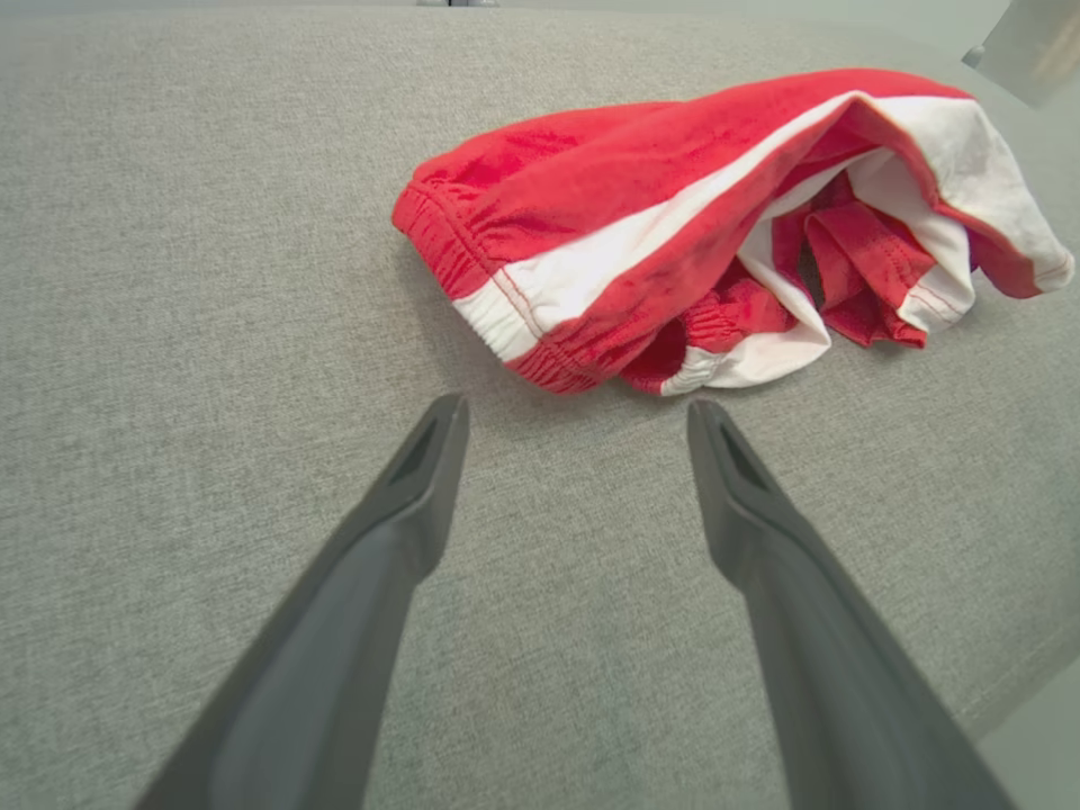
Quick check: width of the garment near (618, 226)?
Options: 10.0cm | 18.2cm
10.0cm
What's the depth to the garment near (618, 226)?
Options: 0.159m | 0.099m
0.159m
